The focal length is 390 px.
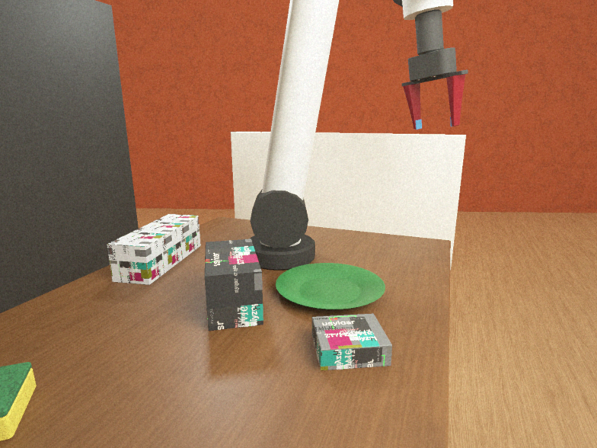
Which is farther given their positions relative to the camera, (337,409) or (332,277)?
(332,277)

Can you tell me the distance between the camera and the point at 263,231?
0.679 m

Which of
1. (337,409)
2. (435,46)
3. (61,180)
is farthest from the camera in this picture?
(61,180)

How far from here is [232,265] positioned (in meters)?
0.509

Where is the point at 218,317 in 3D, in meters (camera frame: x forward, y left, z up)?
(0.496, 0.102, -0.120)

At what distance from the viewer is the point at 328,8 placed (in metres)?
0.608

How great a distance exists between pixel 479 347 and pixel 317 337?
1578mm

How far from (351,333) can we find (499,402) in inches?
50.59

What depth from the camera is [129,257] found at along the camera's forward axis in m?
0.626

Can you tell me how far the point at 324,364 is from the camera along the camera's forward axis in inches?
16.50

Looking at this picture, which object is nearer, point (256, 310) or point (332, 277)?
point (256, 310)

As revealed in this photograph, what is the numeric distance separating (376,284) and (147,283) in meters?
0.370

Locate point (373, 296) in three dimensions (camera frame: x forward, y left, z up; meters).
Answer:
(0.561, -0.109, -0.105)

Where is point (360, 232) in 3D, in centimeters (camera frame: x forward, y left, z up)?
(91.1, -14.6, -2.1)

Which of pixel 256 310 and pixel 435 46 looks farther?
pixel 435 46

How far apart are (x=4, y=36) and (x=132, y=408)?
2.711ft

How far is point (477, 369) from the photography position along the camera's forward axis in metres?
1.588

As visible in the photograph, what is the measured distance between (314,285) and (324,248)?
19.4 cm

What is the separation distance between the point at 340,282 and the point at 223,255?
0.202m

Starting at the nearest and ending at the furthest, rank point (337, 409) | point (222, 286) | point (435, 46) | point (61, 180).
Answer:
point (337, 409) → point (222, 286) → point (435, 46) → point (61, 180)

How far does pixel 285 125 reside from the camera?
2.136ft

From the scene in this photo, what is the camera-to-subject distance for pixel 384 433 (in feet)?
1.109

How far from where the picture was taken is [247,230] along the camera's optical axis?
0.931 m
